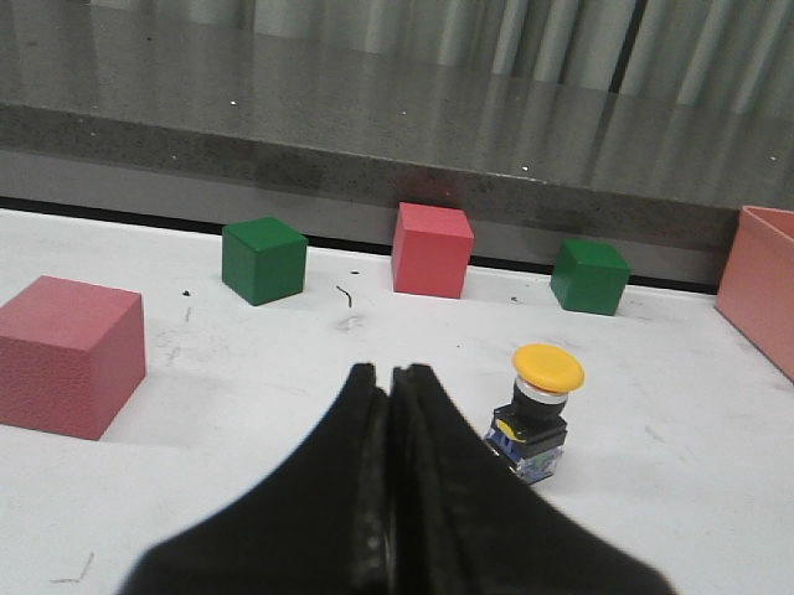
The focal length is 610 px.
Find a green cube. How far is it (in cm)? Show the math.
Location: (263, 248)
Edges: (222, 260), (305, 260)
Apparent size = 305 − 222 = 83 px
True size ≈ 6.4 cm
Distance = focal length × true size ÷ apparent size = 610 × 6.4 ÷ 83 = 47.0 cm
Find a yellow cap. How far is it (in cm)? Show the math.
Location: (550, 368)
Edges: (514, 359), (584, 377)
Apparent size = √((584 − 514)² + (377 − 359)²) = 72 px
True size ≈ 3.7 cm
Distance = focal length × true size ÷ apparent size = 610 × 3.7 ÷ 72 = 31.3 cm
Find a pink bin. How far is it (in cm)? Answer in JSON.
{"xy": [757, 288], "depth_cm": 53.9}
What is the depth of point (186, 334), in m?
0.42
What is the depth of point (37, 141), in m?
0.53
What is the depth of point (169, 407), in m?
0.36
